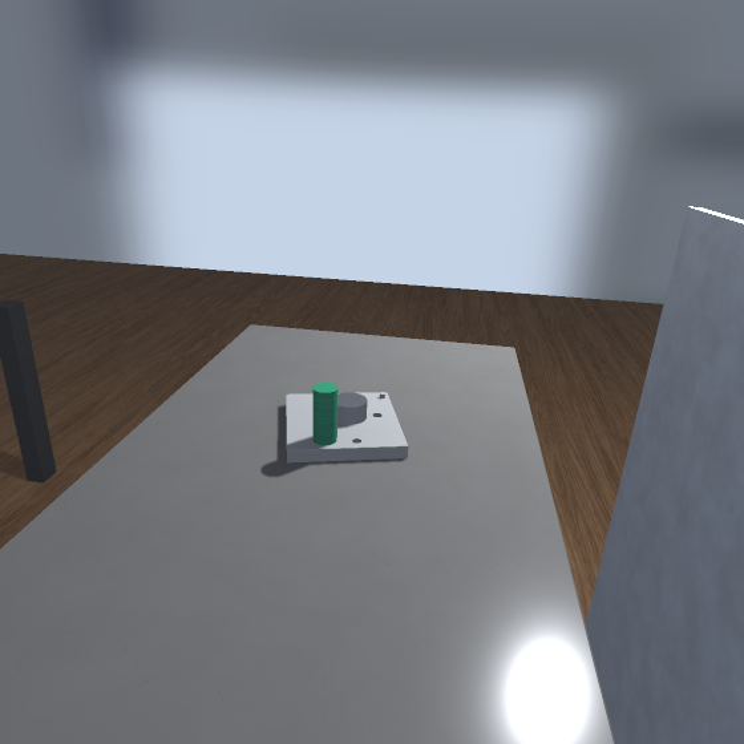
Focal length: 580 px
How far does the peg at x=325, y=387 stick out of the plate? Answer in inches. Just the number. 3
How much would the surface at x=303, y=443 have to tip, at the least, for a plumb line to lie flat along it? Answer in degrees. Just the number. 89
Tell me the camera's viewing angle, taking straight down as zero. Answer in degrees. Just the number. 67
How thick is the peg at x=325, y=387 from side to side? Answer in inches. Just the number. 1
